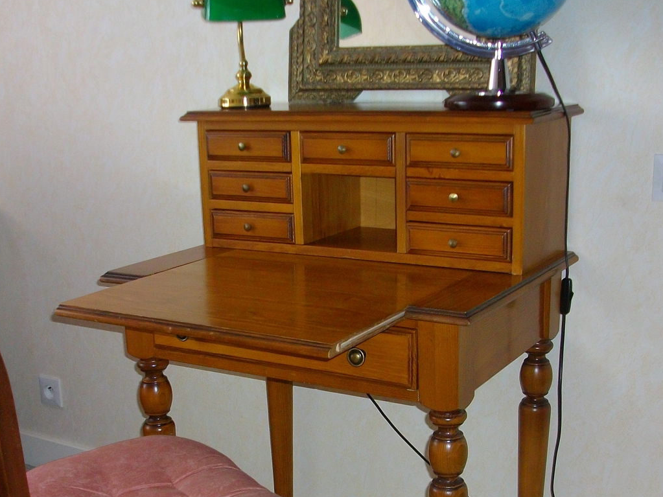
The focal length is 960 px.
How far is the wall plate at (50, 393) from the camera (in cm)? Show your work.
Opposite edges: (49, 376), (52, 406)
True size ≈ 8.5 cm
Size in the image = √((52 − 49)² + (406 − 376)²) = 30 px
Distance from the camera = focal length × true size ÷ size in the image = 960 × 8.5 ÷ 30 = 272.0 cm
